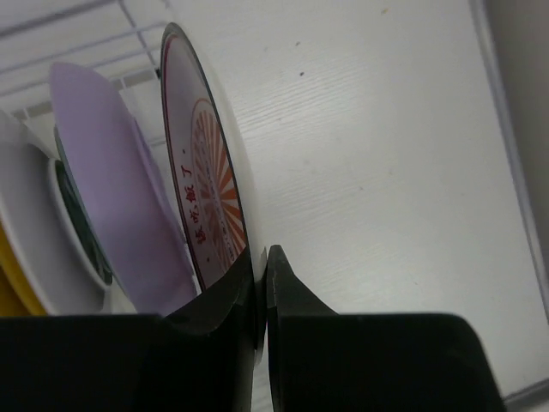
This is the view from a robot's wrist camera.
How far is the surface at <414, 390> from me, looking through this camera? A rough figure will do.
3 cm.
dist the surface at <414, 390> to the surface at <137, 202>?
[a] 30 cm
[b] 9 cm
[c] 16 cm
[d] 5 cm
c
How far off is the surface at <46, 266> from whoever took this picture?
[a] 18 cm
[b] 9 cm
[c] 13 cm
a
How far does the surface at <390, 193> lie from the point of view of this shot?
[a] 37 cm
[b] 19 cm
a
Which sits closer to the camera, the surface at <390, 85> or the surface at <512, 342>, in this frame?
[a] the surface at <390, 85>
[b] the surface at <512, 342>
a
Checking: how far is the surface at <46, 266> from the surface at <261, 107>?
[a] 24 cm
[b] 12 cm
a
How far back from the lens is the surface at <261, 107>?
[a] 69 cm
[b] 35 cm
b
Is the separation between the surface at <137, 202> and the camera under 10 cm?
[a] No
[b] Yes
a
